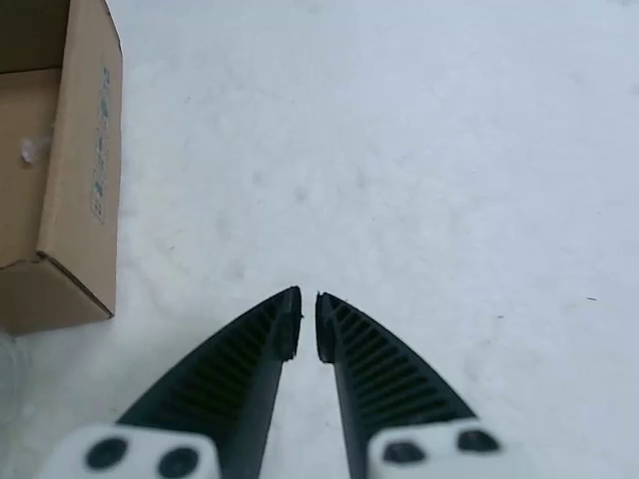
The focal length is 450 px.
deeper of pixel 172,233 and pixel 86,304:
pixel 172,233
closest between pixel 586,161 and pixel 137,304:
pixel 137,304
pixel 622,84 z distance from camera:
25.5 cm
camera range to pixel 275,239:
19.4 cm
pixel 144,430 depth:
7.8 cm
